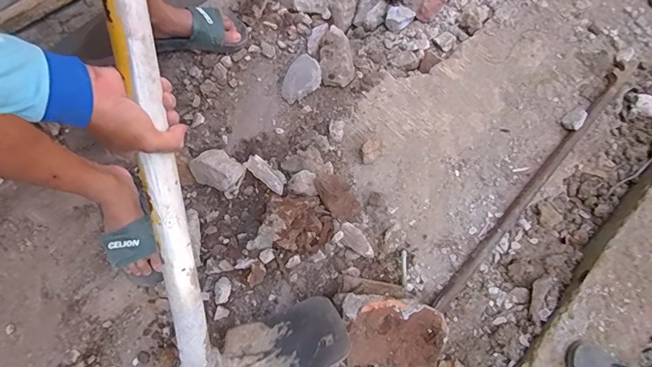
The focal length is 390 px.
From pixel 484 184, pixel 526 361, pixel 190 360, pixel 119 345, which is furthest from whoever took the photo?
pixel 484 184

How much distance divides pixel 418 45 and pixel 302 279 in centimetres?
66.2

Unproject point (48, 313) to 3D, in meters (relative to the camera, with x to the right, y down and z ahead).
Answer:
(-0.547, 0.255, 0.772)

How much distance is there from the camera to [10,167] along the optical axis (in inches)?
22.56

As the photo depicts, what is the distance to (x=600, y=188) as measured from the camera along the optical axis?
0.847 metres

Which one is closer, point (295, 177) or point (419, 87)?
point (295, 177)

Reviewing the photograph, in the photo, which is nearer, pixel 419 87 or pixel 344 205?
pixel 344 205

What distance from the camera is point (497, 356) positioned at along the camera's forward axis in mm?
694

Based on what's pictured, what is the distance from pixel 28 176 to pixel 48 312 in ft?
1.074

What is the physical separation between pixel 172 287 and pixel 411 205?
19.98 inches

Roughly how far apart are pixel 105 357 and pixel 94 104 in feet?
1.894

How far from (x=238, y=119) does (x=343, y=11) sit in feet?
1.509

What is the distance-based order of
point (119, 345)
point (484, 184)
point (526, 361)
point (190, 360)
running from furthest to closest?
point (484, 184) > point (119, 345) > point (526, 361) > point (190, 360)

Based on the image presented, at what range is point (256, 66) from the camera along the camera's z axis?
955mm

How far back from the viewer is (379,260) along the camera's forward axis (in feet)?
2.561

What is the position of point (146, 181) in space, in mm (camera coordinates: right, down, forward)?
(-210, -2, 458)

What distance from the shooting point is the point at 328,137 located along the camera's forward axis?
0.867 m

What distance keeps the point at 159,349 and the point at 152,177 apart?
1.455 feet

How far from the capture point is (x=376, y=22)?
1.087m

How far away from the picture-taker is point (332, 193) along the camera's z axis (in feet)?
2.470

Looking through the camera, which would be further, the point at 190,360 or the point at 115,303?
the point at 115,303

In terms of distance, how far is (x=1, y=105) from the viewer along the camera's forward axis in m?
0.334

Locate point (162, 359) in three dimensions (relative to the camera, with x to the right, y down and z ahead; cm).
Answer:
(-30.7, 32.9, 73.4)
